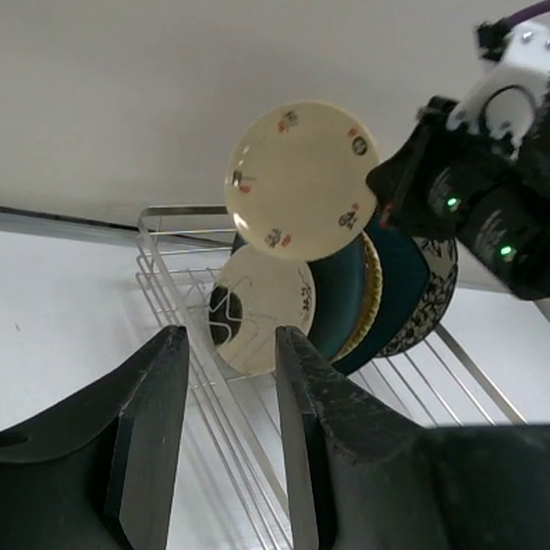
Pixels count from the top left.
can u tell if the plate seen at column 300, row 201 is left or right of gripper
Right.
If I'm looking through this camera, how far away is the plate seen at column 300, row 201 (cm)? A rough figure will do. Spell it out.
Fifty-one centimetres.
